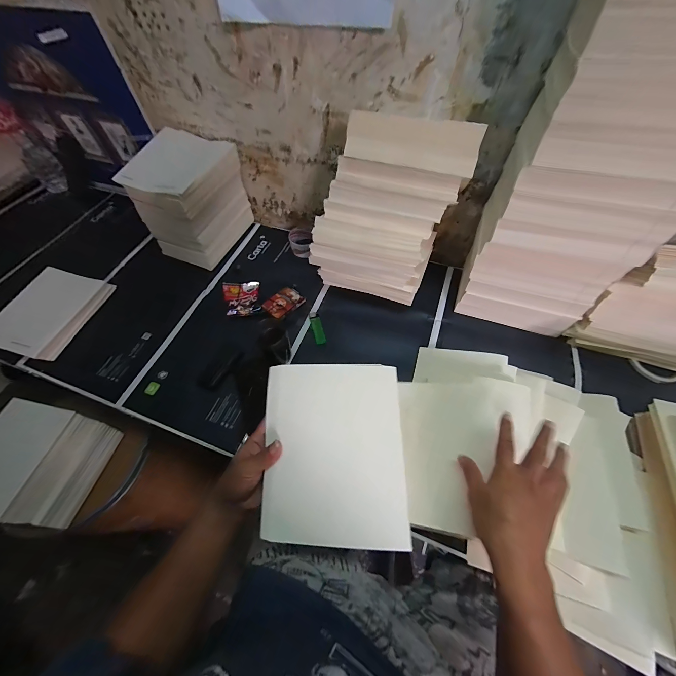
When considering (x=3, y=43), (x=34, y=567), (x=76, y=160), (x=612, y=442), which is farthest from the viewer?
(x=34, y=567)

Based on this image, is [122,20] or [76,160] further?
[76,160]

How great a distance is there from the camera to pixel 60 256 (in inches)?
34.44

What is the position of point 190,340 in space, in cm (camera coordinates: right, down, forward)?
(-33.8, 0.6, 65.2)

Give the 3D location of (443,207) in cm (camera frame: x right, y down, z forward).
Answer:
(18.0, -22.4, 48.7)

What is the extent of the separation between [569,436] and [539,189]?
0.379 m

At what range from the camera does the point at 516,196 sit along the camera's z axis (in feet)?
1.380

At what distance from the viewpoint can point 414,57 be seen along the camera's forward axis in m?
0.463

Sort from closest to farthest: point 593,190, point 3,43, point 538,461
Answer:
point 538,461, point 593,190, point 3,43

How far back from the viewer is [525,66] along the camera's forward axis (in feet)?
1.398

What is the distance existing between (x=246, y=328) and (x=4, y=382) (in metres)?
1.801

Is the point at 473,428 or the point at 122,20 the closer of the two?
the point at 473,428

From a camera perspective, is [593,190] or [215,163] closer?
[593,190]

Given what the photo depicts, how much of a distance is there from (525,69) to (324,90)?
33.6cm

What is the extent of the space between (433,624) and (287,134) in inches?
37.00

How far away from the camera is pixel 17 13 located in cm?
58.6

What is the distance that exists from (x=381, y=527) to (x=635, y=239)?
54.1 centimetres

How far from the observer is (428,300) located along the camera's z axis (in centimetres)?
69.0

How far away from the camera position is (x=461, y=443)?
0.436 metres

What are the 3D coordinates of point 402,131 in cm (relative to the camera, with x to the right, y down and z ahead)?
(10.6, -34.0, 46.7)

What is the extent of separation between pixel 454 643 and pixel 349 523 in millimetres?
268

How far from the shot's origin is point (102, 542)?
121.5cm

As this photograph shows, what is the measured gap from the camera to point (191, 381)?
595mm
